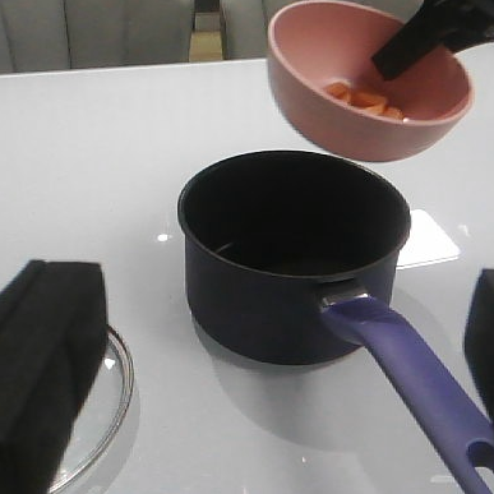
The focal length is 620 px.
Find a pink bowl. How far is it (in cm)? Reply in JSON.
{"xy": [323, 41], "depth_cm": 44.0}
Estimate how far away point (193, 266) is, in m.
0.435
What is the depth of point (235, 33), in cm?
130.9
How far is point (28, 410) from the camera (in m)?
0.072
